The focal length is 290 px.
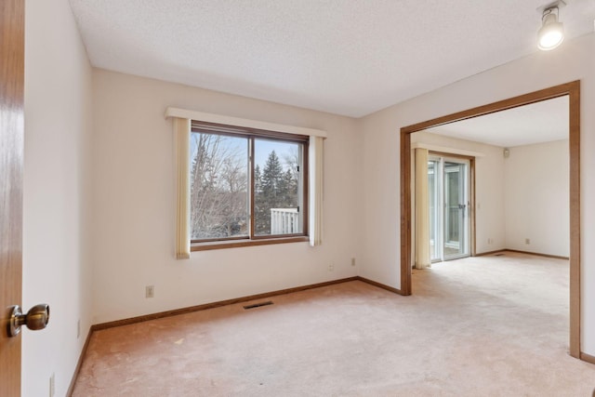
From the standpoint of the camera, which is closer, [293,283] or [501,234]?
[293,283]

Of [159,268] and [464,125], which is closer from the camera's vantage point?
[159,268]

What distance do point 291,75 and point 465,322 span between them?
3058 millimetres

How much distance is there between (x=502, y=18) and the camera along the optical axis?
2.01m

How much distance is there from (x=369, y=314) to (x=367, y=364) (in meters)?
0.96

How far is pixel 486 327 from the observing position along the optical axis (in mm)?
2764

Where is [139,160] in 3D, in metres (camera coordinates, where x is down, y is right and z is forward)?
(-0.38, -1.59, 2.87)

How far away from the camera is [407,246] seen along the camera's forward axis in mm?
3705

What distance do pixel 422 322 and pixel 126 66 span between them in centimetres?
380

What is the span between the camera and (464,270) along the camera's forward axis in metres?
5.00

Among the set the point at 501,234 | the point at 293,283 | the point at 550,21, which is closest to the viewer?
the point at 550,21

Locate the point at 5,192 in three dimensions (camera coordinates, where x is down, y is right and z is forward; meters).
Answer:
(-0.01, -0.67, 0.66)

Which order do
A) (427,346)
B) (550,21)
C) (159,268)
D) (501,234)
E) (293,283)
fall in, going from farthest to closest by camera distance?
(501,234), (293,283), (159,268), (427,346), (550,21)

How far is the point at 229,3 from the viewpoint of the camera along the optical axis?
187cm

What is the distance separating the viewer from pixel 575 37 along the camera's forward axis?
2244mm

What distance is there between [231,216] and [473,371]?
2.73 metres

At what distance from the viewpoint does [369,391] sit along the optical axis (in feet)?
6.03

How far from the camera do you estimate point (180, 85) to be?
10.1 feet

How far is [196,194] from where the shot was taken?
3273mm

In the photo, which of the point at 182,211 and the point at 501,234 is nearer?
the point at 182,211

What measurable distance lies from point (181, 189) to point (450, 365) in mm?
2825

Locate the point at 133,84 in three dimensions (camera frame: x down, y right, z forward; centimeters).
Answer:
(-114, -164, 285)

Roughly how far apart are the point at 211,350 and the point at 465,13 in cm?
315
